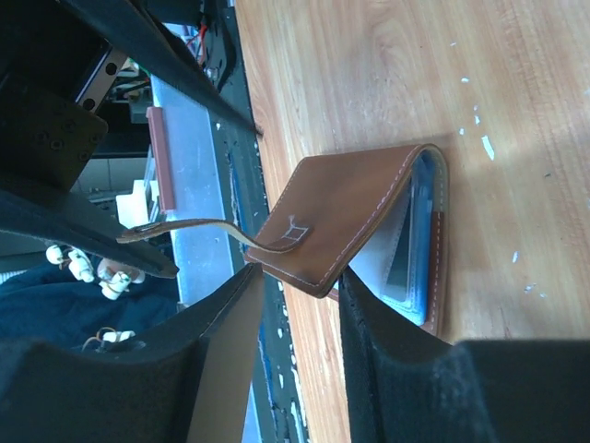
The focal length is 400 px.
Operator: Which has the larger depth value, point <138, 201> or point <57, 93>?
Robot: point <138, 201>
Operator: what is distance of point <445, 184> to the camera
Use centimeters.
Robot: roughly 15.1 centimeters
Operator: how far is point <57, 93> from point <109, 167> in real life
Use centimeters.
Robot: roughly 431.9 centimeters
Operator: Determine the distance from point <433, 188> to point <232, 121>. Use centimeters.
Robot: roughly 8.4 centimeters
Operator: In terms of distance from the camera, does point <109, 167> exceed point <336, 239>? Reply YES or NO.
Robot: YES
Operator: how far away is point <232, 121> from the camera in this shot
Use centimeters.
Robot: roughly 16.0 centimeters
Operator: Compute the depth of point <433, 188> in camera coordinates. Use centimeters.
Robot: roughly 15.2 centimeters
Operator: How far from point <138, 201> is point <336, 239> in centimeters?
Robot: roughly 99.7 centimeters
